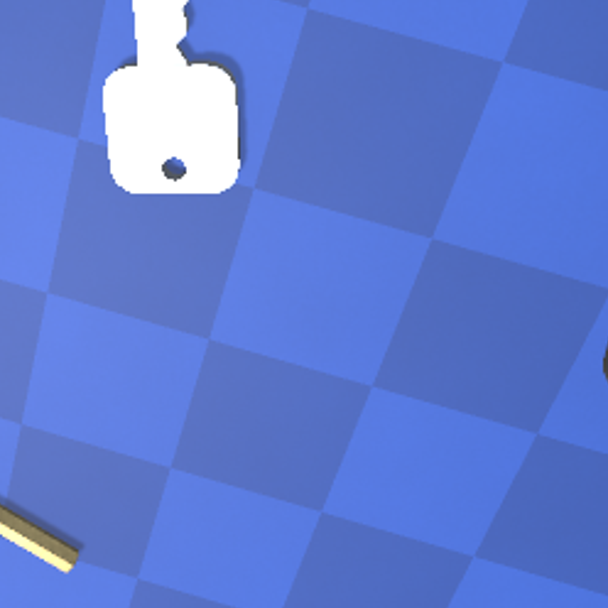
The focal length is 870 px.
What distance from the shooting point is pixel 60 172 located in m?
0.137

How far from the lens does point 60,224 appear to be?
0.464 feet

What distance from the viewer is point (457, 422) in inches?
6.22

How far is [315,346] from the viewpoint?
0.497 feet

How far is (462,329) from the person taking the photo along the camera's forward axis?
149 mm

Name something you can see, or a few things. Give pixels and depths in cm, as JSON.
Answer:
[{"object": "key", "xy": [167, 89], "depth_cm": 12.7}]

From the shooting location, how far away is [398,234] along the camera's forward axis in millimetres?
141

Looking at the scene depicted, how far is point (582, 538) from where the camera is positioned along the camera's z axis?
16.9cm
